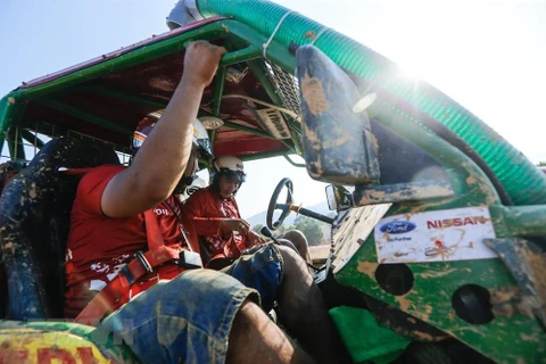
**Compute the norm of the vector from the white helmet @ <155, 118> to the side mirror @ <333, 123>.
(1) 12 cm
(2) 49 cm
(3) 96 cm
(4) 25 cm**
3

**What's the person seated in vehicle @ <228, 216>'s width?
(1) 29 cm
(2) 49 cm**
2

**Need the side mirror @ <333, 123>'s length.
(1) 27 cm
(2) 42 cm**
1

